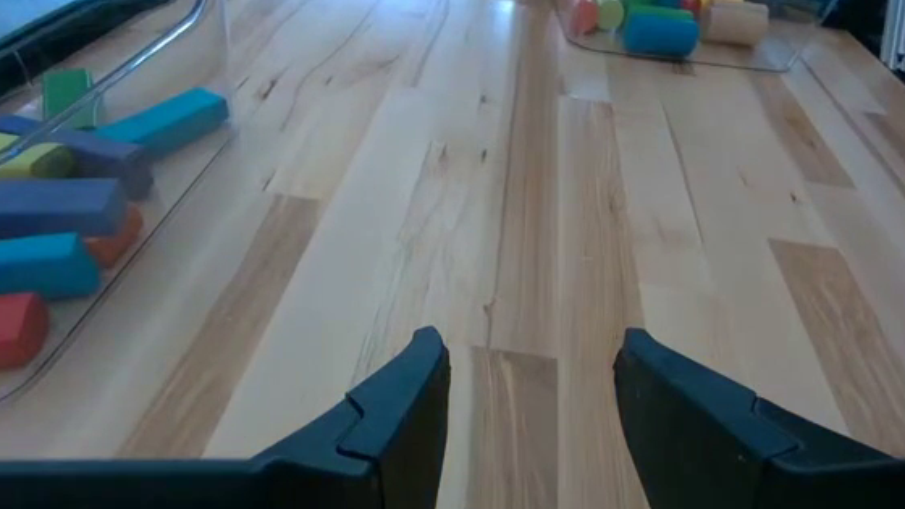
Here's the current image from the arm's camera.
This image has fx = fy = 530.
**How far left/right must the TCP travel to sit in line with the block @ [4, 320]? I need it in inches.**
Left: 7.6 in.

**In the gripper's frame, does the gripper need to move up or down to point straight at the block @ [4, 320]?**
Down.

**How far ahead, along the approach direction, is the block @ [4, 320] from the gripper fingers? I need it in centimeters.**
8.1 cm.

